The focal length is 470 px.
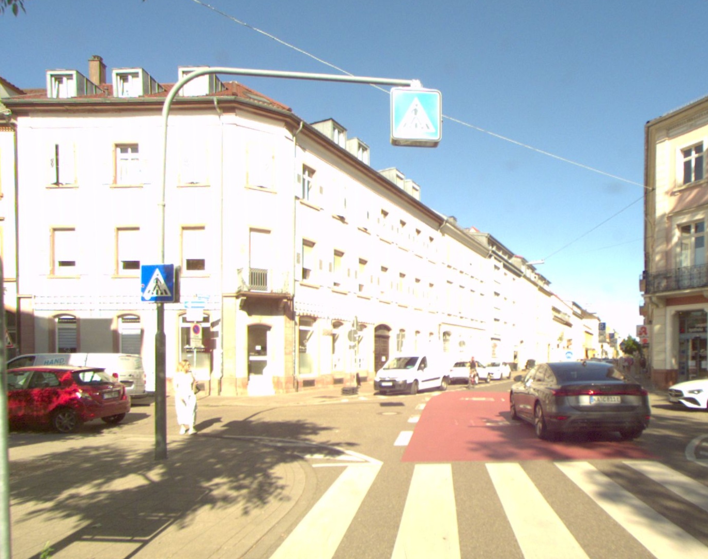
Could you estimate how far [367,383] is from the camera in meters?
26.3

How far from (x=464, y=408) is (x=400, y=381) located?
4.84 meters

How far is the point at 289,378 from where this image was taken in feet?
68.4

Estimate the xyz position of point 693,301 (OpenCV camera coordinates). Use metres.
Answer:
(14.43, 0.79, 18.26)

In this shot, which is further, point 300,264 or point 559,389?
point 300,264

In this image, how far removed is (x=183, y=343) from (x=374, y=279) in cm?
1118

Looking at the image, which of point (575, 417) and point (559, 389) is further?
point (559, 389)

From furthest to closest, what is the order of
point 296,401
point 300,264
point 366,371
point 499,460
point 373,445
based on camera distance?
point 366,371
point 300,264
point 296,401
point 373,445
point 499,460

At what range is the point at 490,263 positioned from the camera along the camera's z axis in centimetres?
4648

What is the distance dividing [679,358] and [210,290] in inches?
811

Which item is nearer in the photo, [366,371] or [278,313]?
[278,313]

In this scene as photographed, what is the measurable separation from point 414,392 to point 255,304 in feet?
25.4

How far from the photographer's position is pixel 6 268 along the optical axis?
22696 mm

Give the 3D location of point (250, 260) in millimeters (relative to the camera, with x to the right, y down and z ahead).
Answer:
(-4191, -661, 21263)

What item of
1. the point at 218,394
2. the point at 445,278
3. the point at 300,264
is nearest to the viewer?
the point at 218,394

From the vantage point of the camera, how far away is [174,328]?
2091 centimetres

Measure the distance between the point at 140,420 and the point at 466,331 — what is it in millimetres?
30897

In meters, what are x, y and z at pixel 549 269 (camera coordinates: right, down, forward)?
(14.31, -0.82, 33.22)

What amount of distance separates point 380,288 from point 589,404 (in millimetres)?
21589

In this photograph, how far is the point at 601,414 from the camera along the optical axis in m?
6.87

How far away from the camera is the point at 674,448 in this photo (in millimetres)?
7777

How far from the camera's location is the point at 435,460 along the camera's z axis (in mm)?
7562

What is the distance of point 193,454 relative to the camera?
8.63 m
